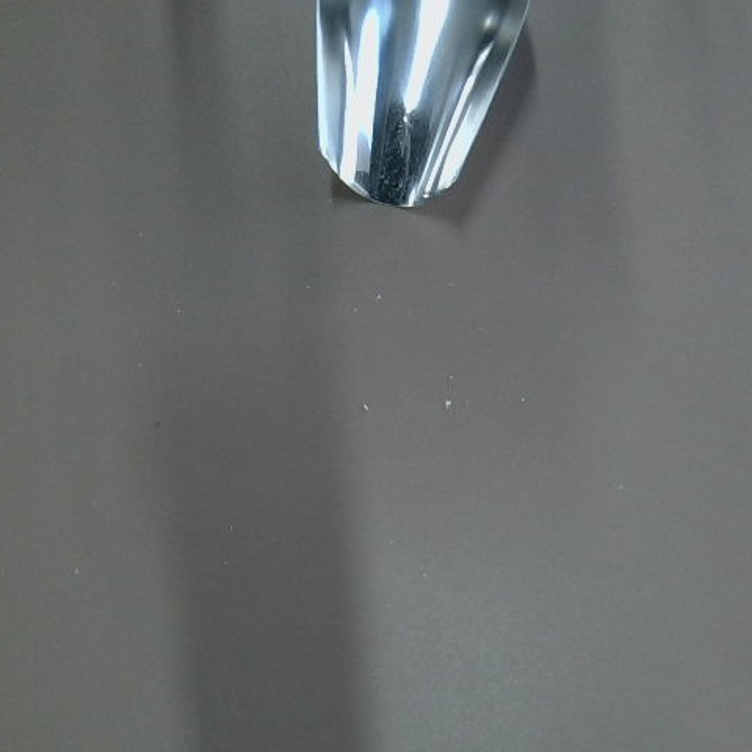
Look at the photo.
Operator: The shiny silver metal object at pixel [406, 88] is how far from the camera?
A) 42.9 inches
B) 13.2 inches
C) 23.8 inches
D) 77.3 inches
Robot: B) 13.2 inches
